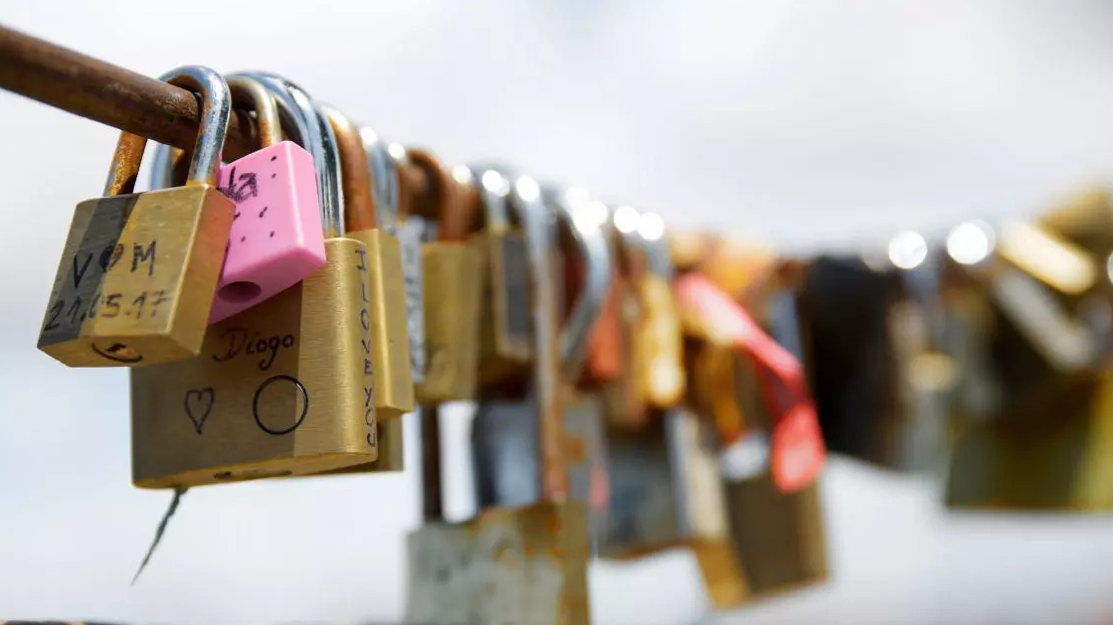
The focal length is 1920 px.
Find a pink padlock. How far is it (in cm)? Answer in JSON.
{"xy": [269, 212], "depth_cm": 36.9}
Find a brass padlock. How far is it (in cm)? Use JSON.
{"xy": [273, 367], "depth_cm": 37.6}
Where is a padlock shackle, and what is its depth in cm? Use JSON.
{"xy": [592, 280], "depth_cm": 53.0}
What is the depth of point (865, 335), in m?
0.697
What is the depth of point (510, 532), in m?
0.475
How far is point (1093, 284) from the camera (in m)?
0.726
